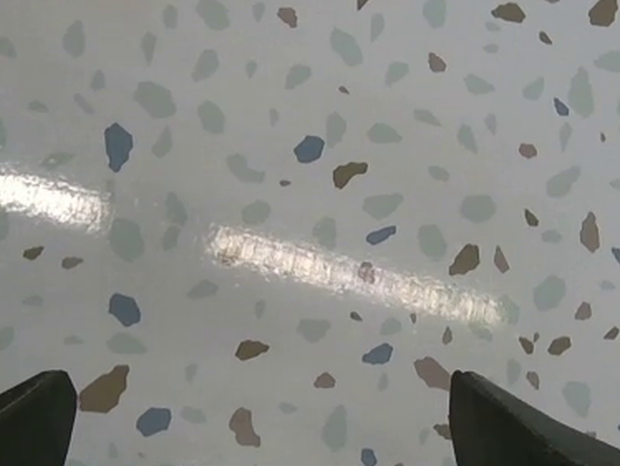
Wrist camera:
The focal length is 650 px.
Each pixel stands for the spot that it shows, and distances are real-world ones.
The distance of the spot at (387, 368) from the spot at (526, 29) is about 19.3cm.
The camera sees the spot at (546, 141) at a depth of 34.5cm.
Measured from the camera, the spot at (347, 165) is 31.7cm away.
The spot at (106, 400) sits 27.6cm from the camera.
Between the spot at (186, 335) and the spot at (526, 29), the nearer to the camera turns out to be the spot at (186, 335).
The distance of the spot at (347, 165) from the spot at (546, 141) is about 11.0cm.
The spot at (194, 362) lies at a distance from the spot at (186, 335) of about 1.3cm.
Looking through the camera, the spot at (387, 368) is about 30.9cm away.
